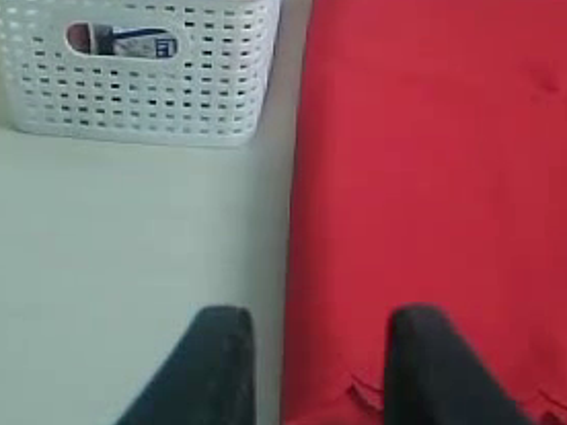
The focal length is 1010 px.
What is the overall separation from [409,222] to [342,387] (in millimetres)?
112

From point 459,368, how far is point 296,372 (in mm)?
271

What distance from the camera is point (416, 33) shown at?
58.7cm

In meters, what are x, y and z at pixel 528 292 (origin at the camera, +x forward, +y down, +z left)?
(0.413, 0.032, -0.099)

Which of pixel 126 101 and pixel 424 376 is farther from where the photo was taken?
pixel 126 101

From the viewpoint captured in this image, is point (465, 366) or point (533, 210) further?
point (533, 210)

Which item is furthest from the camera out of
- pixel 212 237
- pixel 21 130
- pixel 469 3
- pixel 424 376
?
pixel 469 3

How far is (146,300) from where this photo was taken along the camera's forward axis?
0.421m

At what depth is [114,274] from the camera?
0.434 meters

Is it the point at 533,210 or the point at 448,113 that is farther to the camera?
the point at 448,113

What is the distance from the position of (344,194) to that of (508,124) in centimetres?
12.0

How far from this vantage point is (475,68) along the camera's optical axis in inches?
22.36

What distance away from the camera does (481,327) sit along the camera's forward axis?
0.394 m

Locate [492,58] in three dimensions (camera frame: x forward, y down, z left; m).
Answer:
(0.576, -0.089, -0.121)

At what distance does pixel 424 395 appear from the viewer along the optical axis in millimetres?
96

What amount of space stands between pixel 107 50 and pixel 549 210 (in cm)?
22.3

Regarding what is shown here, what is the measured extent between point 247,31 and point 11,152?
0.133 m

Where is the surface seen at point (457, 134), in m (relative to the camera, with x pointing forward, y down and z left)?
(0.512, -0.040, -0.088)

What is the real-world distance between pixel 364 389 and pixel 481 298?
0.249 ft

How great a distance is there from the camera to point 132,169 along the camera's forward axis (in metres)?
0.499

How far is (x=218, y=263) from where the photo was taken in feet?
1.450

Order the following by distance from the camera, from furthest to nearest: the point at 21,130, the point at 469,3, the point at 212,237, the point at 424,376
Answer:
the point at 469,3
the point at 21,130
the point at 212,237
the point at 424,376

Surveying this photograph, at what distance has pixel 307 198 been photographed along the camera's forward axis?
1.484 feet
